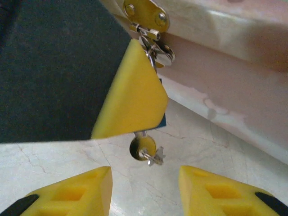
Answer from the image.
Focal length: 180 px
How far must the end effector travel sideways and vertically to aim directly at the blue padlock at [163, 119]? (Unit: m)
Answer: right 0.009 m / up 0.028 m
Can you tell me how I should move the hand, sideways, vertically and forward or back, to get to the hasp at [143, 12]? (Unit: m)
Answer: left 0.001 m / up 0.076 m / forward 0.012 m
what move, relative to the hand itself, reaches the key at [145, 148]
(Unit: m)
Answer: right 0.000 m / up 0.014 m / forward 0.005 m
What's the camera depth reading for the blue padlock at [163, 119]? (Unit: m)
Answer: 0.090 m
